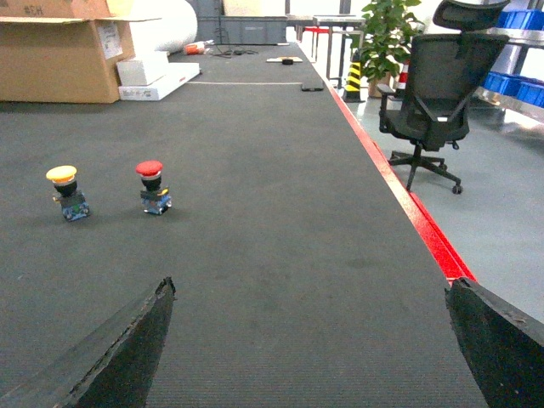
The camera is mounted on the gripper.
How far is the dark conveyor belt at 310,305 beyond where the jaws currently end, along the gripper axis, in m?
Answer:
0.203
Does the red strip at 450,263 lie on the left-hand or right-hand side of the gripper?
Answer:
right
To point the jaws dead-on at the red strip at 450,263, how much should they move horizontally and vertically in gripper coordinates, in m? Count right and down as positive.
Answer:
0.215, 0.216
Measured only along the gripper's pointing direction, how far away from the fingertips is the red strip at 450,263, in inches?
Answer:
11.2
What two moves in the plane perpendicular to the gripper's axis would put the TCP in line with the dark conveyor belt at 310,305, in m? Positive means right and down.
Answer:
0.024, 0.213
